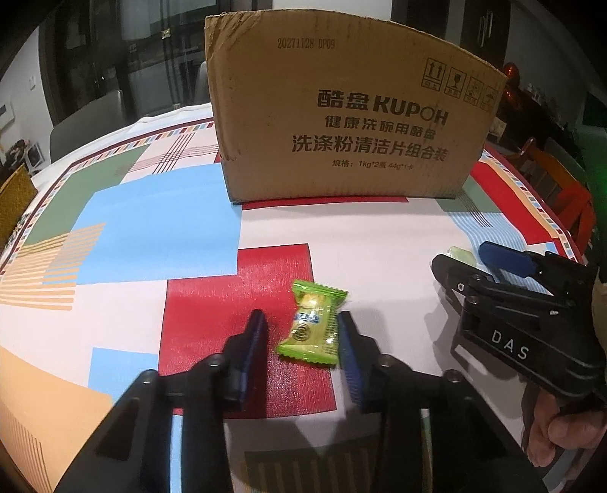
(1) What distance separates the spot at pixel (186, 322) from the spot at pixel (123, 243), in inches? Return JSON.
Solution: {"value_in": 4.1}
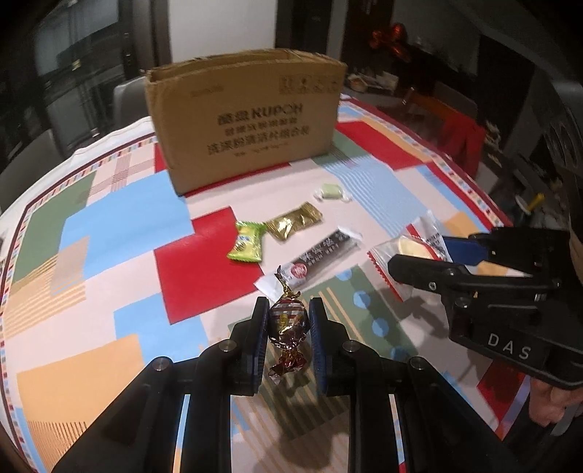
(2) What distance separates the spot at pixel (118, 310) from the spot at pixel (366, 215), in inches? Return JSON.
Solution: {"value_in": 11.4}
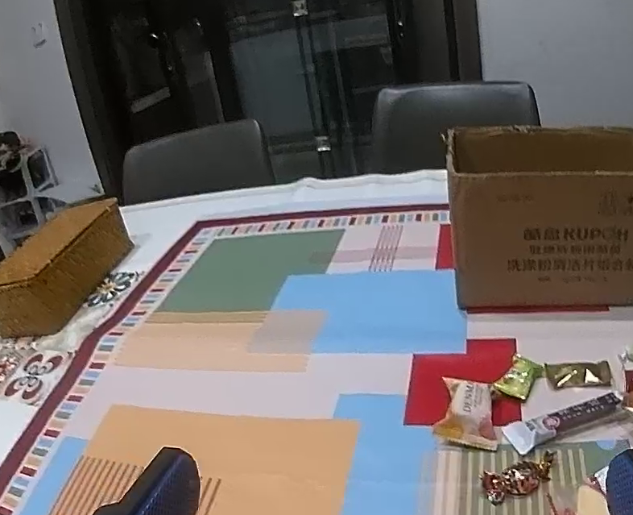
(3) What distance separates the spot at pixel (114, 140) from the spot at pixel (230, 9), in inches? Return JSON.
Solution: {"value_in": 31.0}
